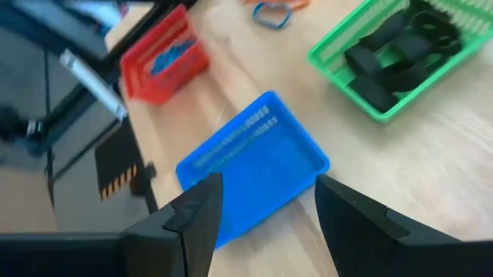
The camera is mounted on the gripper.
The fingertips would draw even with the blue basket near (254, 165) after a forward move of 19 centimetres.
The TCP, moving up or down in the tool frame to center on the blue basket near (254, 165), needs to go 9 centimetres down.
